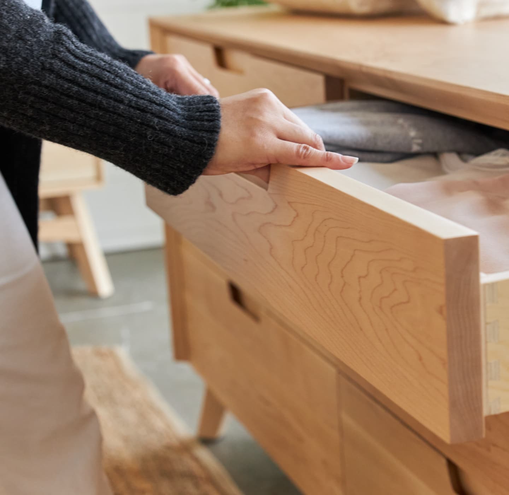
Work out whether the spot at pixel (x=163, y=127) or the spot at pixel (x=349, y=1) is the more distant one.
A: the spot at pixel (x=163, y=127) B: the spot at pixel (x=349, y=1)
B
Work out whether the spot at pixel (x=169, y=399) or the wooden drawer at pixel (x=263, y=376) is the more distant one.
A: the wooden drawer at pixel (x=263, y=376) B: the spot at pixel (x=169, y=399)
B
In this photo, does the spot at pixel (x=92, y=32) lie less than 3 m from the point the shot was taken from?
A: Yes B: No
A
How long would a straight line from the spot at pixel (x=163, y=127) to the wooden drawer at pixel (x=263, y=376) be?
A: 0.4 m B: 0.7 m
B
